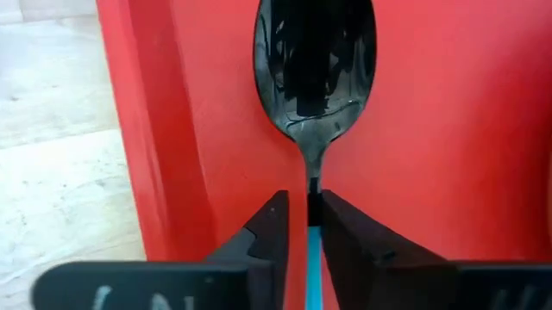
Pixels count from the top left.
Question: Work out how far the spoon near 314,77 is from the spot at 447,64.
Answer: 8.6 cm

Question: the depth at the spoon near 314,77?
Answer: 9.4 cm

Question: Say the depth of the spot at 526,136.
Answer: 14.3 cm

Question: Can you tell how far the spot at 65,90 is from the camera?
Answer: 11.2 cm

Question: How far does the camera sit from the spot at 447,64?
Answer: 13.8 cm

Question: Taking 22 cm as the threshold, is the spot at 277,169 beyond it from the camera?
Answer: nope

